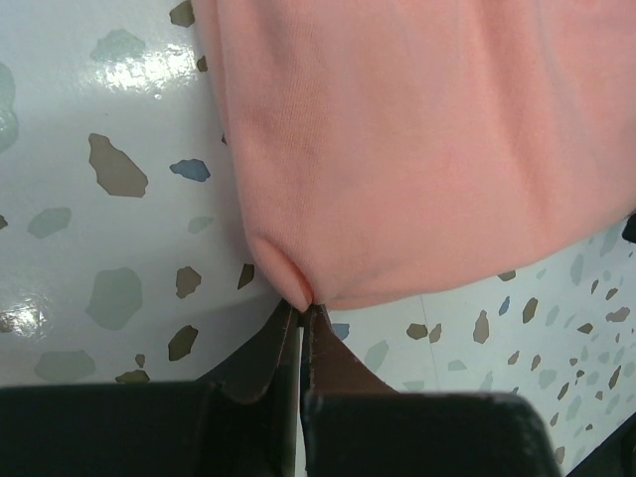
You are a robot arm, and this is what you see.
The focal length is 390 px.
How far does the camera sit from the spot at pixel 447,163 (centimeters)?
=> 14.7cm.
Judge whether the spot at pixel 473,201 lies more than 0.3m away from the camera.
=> No.
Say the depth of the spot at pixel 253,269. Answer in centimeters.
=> 14.1cm.
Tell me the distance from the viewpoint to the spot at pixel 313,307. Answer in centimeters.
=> 12.8cm.
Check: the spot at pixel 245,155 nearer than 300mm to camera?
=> Yes.
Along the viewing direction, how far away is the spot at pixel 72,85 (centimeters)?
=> 10.4cm.
